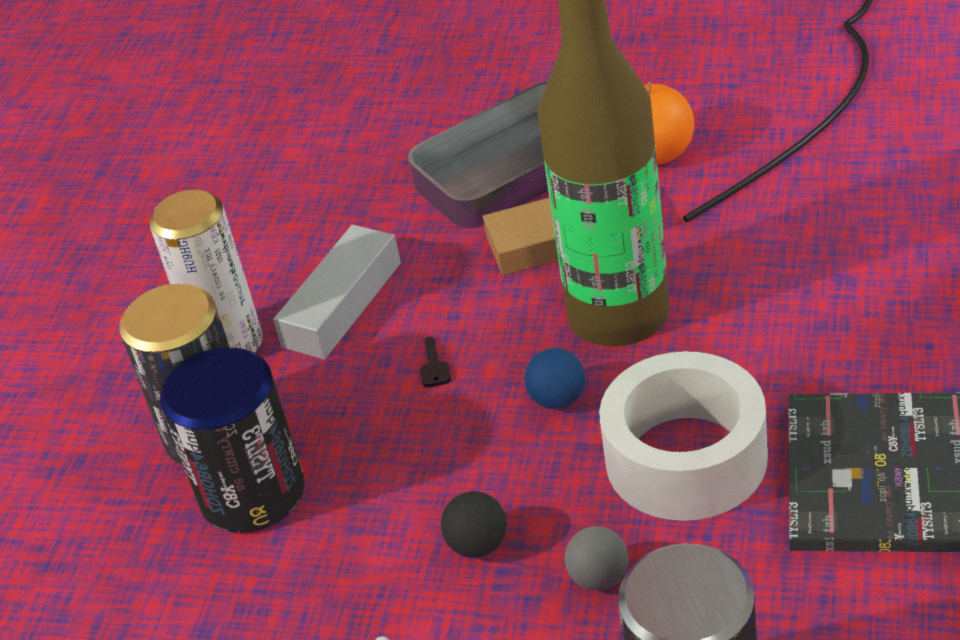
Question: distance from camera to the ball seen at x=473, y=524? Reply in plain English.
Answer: The ball seen at x=473, y=524 is at a depth of 109 cm.

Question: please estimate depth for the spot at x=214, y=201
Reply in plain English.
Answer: The spot at x=214, y=201 lies at roughly 122 cm from the camera.

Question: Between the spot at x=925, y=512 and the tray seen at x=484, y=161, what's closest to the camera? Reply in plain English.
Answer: Of the two, the spot at x=925, y=512 and the tray seen at x=484, y=161, the one nearest the camera is the spot at x=925, y=512.

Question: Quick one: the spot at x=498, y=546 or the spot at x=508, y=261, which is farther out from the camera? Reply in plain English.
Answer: Between the spot at x=508, y=261 and the spot at x=498, y=546, the greater distance from the camera belongs to the spot at x=508, y=261.

